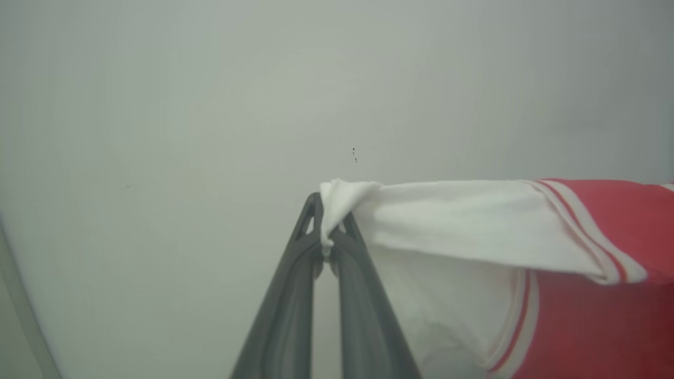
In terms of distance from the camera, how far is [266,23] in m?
0.413

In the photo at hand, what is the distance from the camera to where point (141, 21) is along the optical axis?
38.5 cm

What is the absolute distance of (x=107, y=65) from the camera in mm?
383

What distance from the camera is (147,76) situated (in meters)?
0.394
